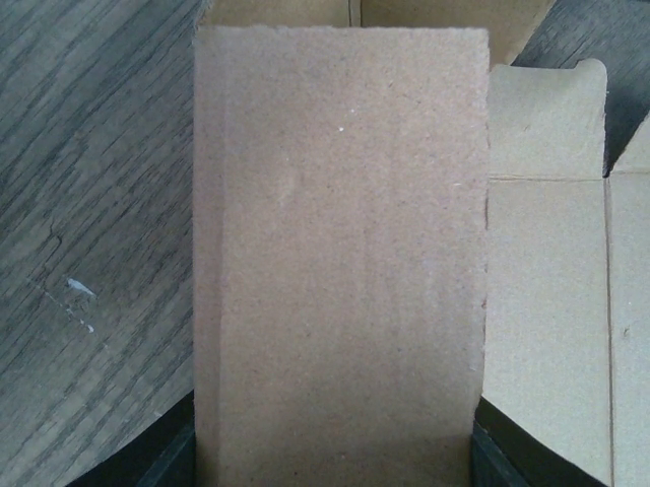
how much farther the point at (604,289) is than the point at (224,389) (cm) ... 11.8
